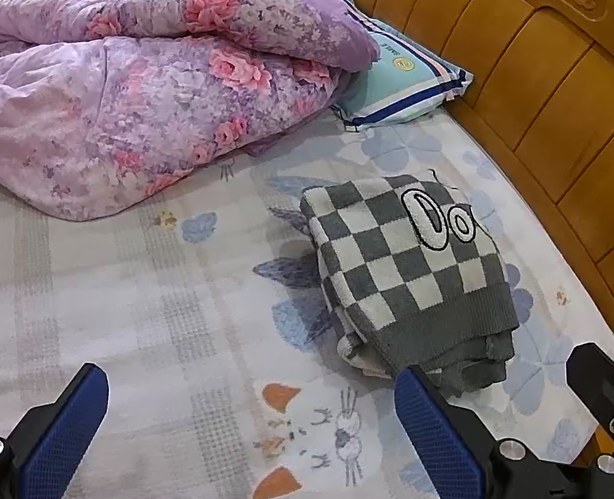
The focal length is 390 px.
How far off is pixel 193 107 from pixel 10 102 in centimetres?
36.1

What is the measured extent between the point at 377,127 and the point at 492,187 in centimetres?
33.0

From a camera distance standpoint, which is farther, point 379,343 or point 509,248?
point 509,248

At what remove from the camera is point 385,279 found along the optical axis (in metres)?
0.549

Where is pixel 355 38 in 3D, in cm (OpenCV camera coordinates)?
(11.4, -44.2, 73.1)

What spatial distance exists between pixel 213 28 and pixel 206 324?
576 mm

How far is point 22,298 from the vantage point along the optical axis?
488 millimetres

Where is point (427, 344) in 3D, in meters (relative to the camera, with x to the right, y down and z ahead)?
(0.175, 0.133, 0.525)

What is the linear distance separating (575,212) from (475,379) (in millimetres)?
534

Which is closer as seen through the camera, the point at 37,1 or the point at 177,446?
the point at 177,446

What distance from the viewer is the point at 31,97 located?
54.8 centimetres

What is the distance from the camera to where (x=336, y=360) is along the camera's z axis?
1.843 feet

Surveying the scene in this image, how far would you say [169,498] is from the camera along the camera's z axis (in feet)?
1.299

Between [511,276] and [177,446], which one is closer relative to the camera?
[177,446]

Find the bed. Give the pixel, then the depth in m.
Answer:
(62, 298), 0.512 m

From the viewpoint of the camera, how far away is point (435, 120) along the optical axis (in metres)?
1.004

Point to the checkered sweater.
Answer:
(410, 286)

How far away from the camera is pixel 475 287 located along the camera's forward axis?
0.561 meters

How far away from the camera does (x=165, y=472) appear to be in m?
0.413
